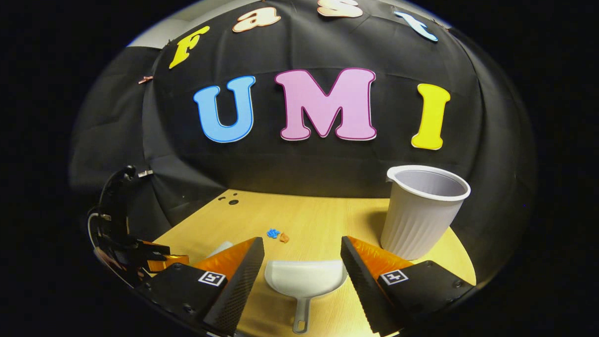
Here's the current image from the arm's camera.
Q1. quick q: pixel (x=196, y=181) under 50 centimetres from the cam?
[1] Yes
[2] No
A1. 2

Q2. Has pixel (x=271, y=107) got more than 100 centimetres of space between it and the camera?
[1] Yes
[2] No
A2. 2

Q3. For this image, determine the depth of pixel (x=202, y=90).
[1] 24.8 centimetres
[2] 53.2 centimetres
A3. 2

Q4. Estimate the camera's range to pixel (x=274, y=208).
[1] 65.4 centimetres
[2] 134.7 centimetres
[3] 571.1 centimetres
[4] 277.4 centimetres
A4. 1

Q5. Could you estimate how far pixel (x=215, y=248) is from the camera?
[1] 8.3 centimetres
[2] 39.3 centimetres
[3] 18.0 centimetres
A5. 2

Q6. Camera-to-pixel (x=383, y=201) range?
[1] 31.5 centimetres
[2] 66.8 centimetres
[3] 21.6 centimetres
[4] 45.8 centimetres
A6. 2

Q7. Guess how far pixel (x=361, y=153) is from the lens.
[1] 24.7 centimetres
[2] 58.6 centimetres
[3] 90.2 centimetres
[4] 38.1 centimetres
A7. 2

